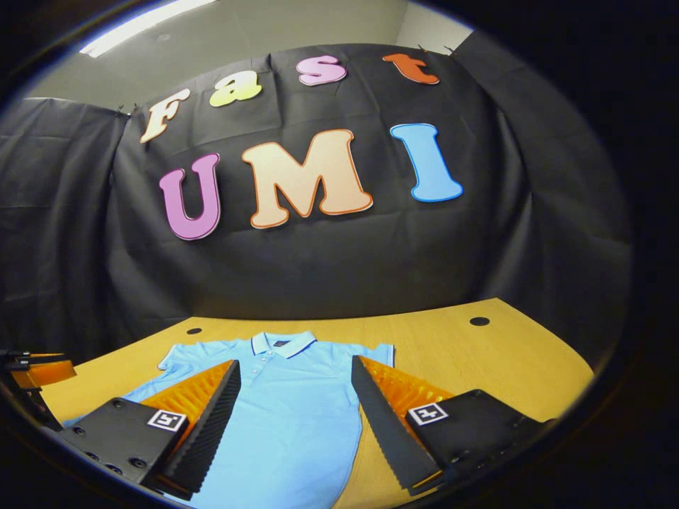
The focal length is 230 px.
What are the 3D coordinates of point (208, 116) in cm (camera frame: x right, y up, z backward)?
(-47.0, 62.6, -61.2)

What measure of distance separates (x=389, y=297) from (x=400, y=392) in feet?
1.86

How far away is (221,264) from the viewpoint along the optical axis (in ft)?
2.16

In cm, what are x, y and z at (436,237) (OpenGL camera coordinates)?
(28.4, 5.7, -61.1)

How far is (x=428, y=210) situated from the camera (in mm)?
606

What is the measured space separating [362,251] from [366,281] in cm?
9.7

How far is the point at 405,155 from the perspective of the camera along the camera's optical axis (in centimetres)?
60.0

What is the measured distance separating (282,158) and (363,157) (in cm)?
24.5

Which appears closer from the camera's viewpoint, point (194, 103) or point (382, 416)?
point (382, 416)

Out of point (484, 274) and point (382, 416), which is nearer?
point (382, 416)

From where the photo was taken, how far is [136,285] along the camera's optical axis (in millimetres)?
645

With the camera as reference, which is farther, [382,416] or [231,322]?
[231,322]

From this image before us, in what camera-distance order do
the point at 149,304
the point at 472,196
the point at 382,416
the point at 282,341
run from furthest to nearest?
the point at 149,304
the point at 472,196
the point at 282,341
the point at 382,416

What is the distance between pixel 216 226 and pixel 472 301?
0.87 metres

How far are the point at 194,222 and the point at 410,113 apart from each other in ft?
2.77

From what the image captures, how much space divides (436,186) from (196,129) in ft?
2.88

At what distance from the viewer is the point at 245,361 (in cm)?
42.0

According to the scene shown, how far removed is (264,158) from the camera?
0.63 meters

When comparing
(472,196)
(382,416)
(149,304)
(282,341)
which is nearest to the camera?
(382,416)

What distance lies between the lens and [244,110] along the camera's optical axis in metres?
0.61

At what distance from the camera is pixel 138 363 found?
0.34 meters

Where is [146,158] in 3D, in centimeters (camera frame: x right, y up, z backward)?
(-77.6, 48.3, -60.4)

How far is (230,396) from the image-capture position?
0.313ft
